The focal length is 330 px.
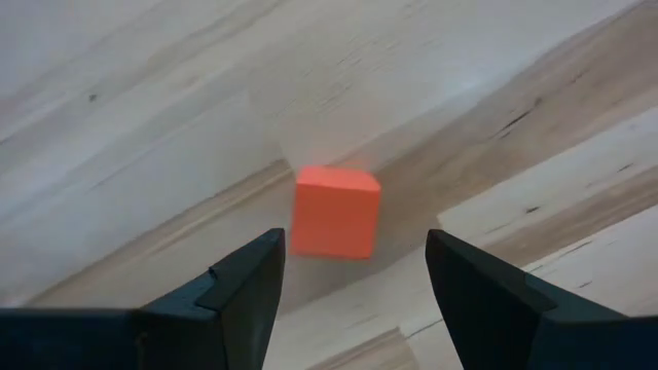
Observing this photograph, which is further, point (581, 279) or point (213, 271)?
point (581, 279)

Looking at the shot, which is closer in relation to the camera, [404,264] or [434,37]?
[434,37]

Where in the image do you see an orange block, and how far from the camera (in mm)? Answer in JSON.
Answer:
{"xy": [334, 214], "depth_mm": 116}

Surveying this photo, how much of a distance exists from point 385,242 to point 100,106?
5.26 inches

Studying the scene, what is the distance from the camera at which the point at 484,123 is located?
5.49 inches

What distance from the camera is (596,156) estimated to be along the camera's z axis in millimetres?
144

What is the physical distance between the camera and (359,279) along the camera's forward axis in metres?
0.16

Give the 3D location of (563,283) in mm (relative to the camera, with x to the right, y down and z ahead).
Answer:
(112, 46, 158)

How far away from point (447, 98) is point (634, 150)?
8.7cm

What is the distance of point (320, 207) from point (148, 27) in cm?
9.7

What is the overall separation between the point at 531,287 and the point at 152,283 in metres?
0.15

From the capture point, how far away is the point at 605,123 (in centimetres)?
14.0

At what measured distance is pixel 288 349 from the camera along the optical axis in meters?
0.17

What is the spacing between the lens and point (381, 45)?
0.431ft

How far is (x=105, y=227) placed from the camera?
14.8cm

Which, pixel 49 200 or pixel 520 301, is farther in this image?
pixel 49 200

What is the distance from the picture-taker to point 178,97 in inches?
5.31

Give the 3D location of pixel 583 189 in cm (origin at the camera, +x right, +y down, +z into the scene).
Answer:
(11.3, 0.1, 14.7)
